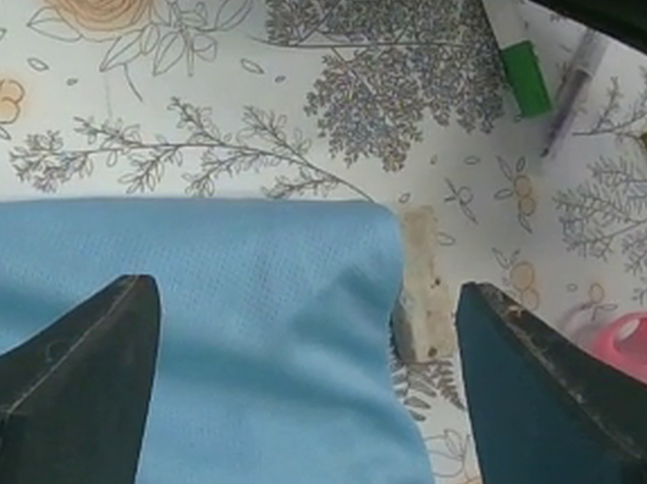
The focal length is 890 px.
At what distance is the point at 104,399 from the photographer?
11.6 centimetres

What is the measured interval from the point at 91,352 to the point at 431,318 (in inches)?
8.47

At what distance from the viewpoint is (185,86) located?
284 millimetres

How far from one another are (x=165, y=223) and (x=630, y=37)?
187mm

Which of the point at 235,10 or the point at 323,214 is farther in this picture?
the point at 235,10

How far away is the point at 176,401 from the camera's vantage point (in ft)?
0.830

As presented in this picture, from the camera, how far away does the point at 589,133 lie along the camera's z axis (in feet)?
1.265

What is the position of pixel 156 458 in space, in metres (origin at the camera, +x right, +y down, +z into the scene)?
(-0.046, 0.060, 0.247)

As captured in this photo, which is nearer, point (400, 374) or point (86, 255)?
point (86, 255)

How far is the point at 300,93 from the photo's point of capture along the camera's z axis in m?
0.308

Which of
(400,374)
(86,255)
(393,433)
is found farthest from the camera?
(400,374)

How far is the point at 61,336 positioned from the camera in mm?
114

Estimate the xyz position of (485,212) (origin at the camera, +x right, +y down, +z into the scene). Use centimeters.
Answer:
(6.3, -1.2, 34.8)

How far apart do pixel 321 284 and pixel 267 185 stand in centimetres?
5.8

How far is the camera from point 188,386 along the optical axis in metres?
0.254

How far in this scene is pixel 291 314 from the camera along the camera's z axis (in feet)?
0.815

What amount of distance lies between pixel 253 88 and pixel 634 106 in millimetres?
198

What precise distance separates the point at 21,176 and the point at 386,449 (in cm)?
14.1

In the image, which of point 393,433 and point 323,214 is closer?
point 323,214

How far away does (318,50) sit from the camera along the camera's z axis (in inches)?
12.34

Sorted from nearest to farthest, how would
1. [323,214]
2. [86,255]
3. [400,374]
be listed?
[86,255], [323,214], [400,374]

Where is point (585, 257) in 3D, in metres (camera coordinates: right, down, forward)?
(0.110, 0.006, 0.375)

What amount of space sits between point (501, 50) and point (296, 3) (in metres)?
0.095
